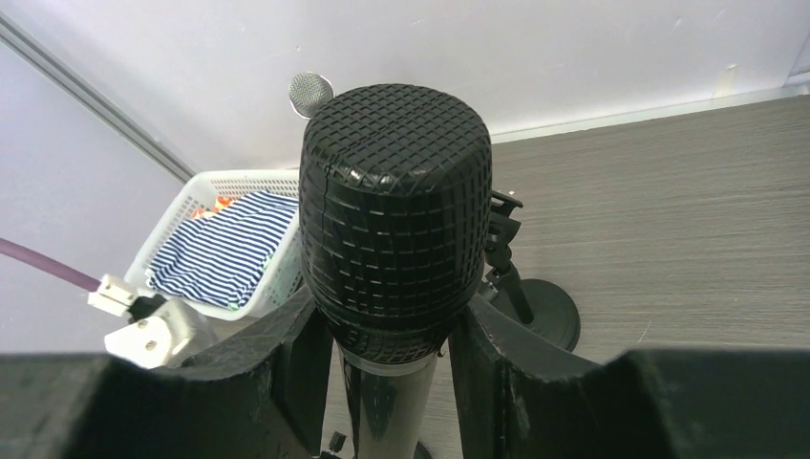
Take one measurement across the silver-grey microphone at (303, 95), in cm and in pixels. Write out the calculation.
Physical size ≈ 4.6 cm
Opposite edges: (292, 106), (324, 77)
Apparent size = √((324 - 292)² + (106 - 77)²) = 43 px
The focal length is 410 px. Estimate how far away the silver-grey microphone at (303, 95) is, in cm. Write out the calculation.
Distance from the camera = focal length · physical size / apparent size = 410 · 4.6 / 43 = 43.9 cm
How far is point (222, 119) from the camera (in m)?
0.82
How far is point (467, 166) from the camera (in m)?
0.07
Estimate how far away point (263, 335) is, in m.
0.09
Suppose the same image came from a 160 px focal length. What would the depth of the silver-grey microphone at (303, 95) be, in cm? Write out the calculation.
Distance from the camera = focal length · physical size / apparent size = 160 · 4.6 / 43 = 17.1 cm
